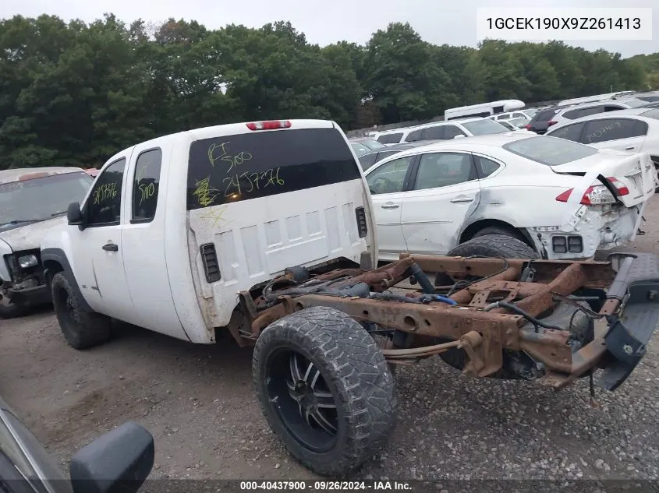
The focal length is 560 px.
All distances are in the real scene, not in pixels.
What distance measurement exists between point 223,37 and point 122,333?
33645 millimetres

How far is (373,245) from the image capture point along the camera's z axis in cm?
499

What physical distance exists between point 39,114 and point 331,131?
2659 centimetres

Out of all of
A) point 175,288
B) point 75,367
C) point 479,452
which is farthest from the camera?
point 75,367

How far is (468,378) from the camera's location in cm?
415

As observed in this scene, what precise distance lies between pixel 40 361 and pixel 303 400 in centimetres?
369

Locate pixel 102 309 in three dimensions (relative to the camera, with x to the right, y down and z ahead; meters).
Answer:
(-2.10, 0.59, 5.20)

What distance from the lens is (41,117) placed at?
2703cm

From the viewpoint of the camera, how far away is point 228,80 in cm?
3412

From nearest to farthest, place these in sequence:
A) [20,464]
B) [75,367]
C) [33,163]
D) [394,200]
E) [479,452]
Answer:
1. [20,464]
2. [479,452]
3. [75,367]
4. [394,200]
5. [33,163]

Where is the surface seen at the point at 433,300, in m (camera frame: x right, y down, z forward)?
(0.63, 0.33, 3.41)

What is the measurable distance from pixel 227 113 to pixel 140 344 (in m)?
30.3

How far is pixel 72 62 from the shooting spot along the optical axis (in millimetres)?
26656

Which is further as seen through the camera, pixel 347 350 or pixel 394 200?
pixel 394 200

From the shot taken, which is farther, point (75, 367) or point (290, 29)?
point (290, 29)

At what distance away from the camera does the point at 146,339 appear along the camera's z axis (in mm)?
5945

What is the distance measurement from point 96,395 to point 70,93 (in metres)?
26.5

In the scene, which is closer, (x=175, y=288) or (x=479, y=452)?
(x=479, y=452)

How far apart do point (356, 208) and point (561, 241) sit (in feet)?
6.71

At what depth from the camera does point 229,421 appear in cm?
396

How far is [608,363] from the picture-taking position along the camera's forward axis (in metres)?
2.80

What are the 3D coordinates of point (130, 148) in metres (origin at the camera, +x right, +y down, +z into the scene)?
(-1.66, -0.82, 4.69)

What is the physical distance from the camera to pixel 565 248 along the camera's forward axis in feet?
17.5
